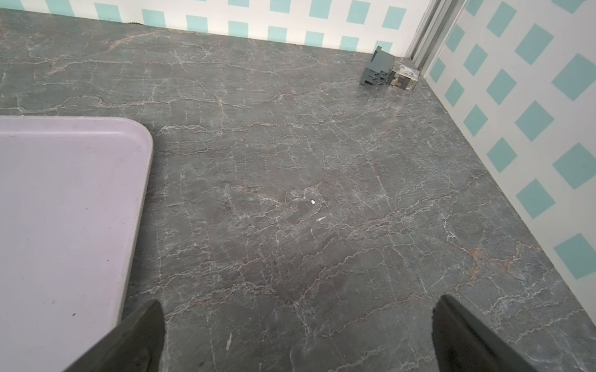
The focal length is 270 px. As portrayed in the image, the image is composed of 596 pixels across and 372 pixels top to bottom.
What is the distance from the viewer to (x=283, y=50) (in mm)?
368

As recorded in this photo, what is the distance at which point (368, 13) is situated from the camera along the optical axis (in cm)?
41.2

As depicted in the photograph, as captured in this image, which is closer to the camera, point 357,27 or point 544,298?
point 544,298

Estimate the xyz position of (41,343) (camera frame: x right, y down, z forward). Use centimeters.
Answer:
(-13.0, 7.4, 13.9)

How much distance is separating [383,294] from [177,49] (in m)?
0.336

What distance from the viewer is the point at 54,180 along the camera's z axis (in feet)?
0.625

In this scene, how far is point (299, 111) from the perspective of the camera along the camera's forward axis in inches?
11.52

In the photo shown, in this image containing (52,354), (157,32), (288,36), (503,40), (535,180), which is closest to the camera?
(52,354)

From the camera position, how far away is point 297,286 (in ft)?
0.600

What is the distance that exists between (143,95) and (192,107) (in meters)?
0.050

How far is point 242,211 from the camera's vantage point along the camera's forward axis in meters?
0.207

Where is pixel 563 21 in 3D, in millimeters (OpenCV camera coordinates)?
(258, -149, 255)

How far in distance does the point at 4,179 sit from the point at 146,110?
110 millimetres

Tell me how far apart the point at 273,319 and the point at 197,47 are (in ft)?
1.031

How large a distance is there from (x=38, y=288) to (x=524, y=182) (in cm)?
41.8

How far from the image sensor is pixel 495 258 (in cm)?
22.7

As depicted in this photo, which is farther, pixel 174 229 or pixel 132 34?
pixel 132 34

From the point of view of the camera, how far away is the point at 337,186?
9.42 inches

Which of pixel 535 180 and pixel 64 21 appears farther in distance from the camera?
pixel 64 21

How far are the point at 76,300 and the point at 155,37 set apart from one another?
0.991ft

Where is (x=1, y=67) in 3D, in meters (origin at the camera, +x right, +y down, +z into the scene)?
(-0.291, -0.108, 0.252)

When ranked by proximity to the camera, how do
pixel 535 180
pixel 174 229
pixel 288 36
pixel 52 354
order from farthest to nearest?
pixel 288 36, pixel 535 180, pixel 174 229, pixel 52 354

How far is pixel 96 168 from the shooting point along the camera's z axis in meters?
0.202
